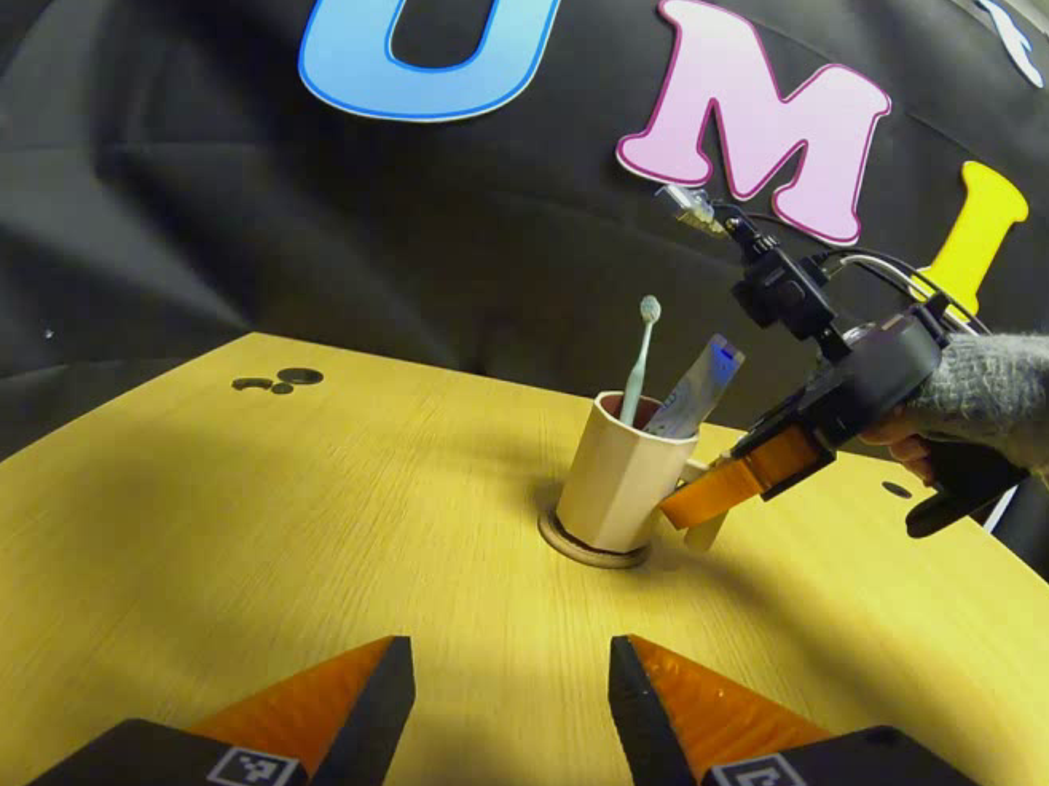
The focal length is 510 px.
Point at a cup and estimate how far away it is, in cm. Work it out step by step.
Pixel: (632, 466)
Edges: (574, 457), (670, 491)
Size in the image = sqrt((670 - 574)^2 + (491 - 457)^2) = 102 px
Actual size ≈ 7.1 cm
Depth = focal length * actual size / size in the image = 510 * 7.1 / 102 = 35.5 cm
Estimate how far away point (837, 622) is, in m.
0.31
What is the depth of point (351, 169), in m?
0.50
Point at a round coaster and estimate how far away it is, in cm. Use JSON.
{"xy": [561, 541], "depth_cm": 36.6}
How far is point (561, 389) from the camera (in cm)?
70.4
